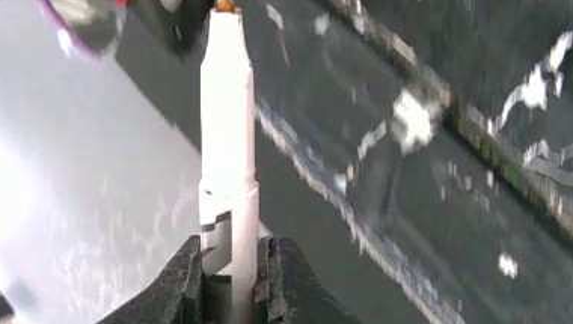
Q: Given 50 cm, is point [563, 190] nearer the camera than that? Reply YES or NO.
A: YES.
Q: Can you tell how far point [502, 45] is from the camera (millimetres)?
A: 236 mm.
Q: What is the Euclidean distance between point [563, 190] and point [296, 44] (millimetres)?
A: 134 mm.
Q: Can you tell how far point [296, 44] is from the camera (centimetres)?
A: 30.6 cm.
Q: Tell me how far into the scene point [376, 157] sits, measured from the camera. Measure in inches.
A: 11.5 in.
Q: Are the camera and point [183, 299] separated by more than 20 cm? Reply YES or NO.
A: NO.
